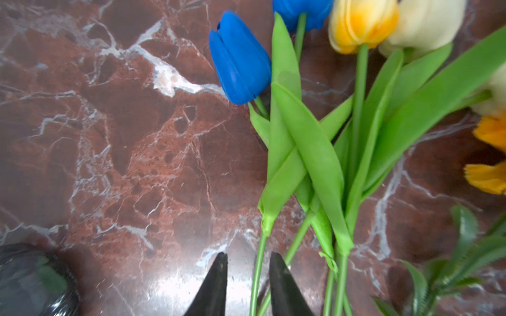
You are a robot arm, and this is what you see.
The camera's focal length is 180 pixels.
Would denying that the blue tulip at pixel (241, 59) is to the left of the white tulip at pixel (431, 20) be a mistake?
yes
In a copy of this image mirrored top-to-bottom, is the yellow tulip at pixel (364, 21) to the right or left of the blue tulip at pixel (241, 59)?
right
